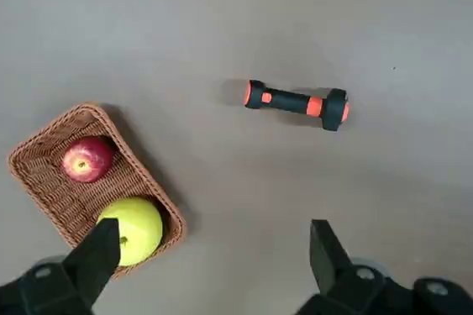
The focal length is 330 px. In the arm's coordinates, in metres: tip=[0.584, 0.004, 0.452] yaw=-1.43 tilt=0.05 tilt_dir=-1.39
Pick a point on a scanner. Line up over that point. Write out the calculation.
Scanner: pixel (296, 102)
Going straight down, the gripper lands at: (221, 116)
Gap right in the picture ≈ 0.126 m
Gap up in the picture ≈ 0.029 m
Picture right, in the arm's axes = (cos(yaw), sin(yaw)) = (cos(-1.43), sin(-1.43)) = (0.140, -0.990)
Picture up, in the arm's axes = (-sin(yaw), cos(yaw)) = (0.990, 0.140)
Move = gap right × picture right + gap up × picture up = 0.126 × (0.140, -0.990) + 0.029 × (0.990, 0.140) = (0.046, -0.121) m
Target = tip + move = (0.584, 0.004) + (0.046, -0.121) = (0.630, -0.117) m
Distance to move = √(0.046² + (-0.121)²) = 0.129 m
Lined up before moving (within 0.02 m)? 0.129 ≥ 0.02, so no
